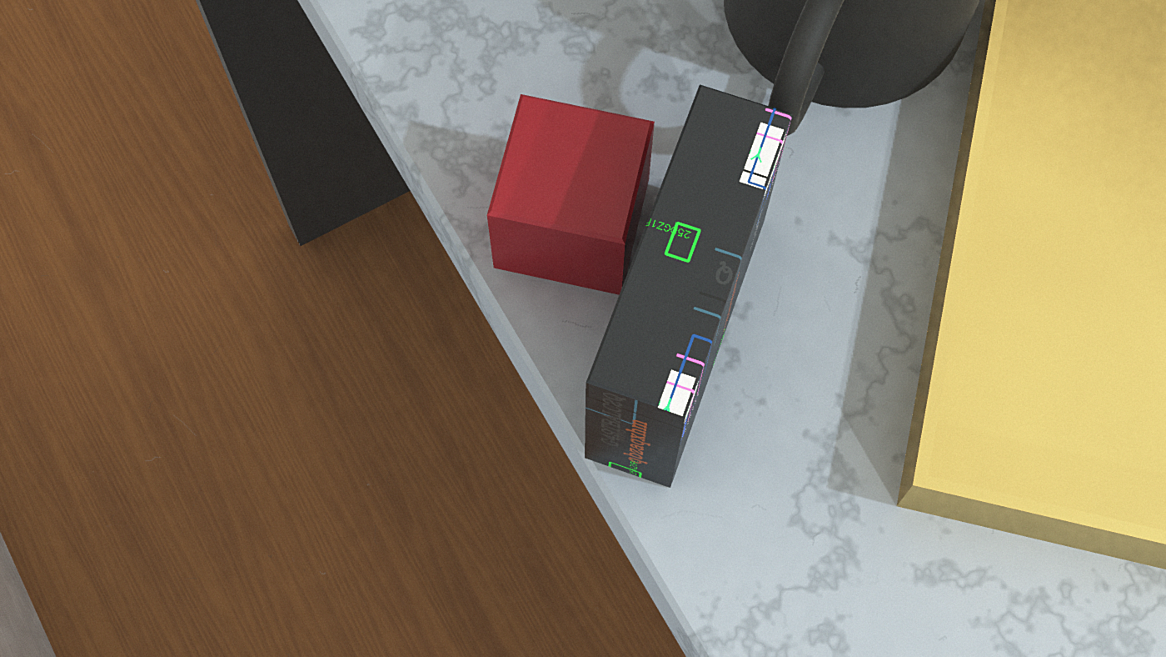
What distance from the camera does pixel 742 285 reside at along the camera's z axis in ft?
1.638

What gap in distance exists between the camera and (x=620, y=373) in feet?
1.348

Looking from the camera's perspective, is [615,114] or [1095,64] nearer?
[615,114]

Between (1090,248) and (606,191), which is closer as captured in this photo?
(606,191)

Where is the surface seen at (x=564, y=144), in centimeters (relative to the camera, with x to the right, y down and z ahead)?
(-0.6, -5.6, 47.0)

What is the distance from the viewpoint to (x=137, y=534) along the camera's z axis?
114.6 centimetres

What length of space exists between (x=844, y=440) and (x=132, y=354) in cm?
83.7

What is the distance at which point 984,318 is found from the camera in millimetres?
492

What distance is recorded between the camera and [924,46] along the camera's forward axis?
493mm

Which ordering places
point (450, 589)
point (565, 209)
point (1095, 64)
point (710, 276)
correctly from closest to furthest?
point (710, 276), point (565, 209), point (1095, 64), point (450, 589)

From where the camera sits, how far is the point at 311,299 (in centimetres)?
121.4

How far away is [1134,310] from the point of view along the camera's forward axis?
0.493 metres

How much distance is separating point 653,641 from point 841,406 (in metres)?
0.667

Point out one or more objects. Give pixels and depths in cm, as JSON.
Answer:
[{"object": "cube", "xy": [570, 193], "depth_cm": 46.4}]

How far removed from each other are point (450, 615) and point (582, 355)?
67.3cm

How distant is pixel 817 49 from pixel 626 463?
0.443ft

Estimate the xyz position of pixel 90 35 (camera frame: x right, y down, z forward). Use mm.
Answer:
(-415, -247, 1300)

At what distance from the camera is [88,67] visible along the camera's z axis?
1.289 m
